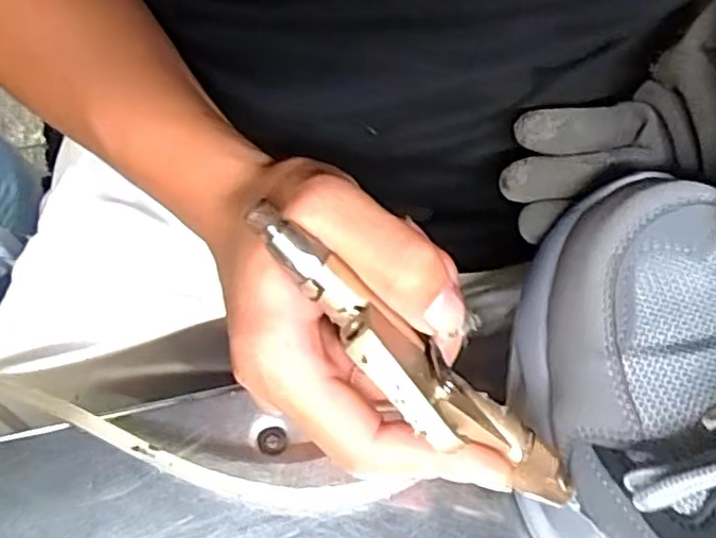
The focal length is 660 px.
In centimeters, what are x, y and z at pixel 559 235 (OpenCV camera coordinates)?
(7.8, -1.3, 25.6)

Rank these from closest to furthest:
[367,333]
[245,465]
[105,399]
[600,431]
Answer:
1. [367,333]
2. [600,431]
3. [245,465]
4. [105,399]

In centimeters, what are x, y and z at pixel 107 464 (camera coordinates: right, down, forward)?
(-9.6, 7.5, 25.3)

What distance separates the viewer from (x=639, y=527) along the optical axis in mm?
200

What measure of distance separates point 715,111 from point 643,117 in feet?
0.094

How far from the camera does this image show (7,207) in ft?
2.241

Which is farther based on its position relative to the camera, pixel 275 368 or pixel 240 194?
pixel 240 194

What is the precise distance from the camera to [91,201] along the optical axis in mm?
378

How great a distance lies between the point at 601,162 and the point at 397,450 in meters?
0.157

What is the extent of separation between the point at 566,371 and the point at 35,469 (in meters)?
0.199

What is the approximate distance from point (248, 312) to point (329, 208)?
40 mm

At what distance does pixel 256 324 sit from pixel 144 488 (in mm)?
99

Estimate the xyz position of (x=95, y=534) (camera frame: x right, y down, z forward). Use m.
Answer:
(-0.096, 0.097, 0.242)

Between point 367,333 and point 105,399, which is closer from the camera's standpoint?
point 367,333

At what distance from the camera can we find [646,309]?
214 millimetres

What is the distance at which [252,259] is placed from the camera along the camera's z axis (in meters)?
0.199

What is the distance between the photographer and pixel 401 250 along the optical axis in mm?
185

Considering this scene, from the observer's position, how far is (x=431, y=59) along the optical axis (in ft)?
0.915

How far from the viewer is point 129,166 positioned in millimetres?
254

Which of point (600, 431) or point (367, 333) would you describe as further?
point (600, 431)

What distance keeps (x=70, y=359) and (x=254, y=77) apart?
170 mm

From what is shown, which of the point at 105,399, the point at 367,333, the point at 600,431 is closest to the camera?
the point at 367,333

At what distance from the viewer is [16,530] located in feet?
0.793
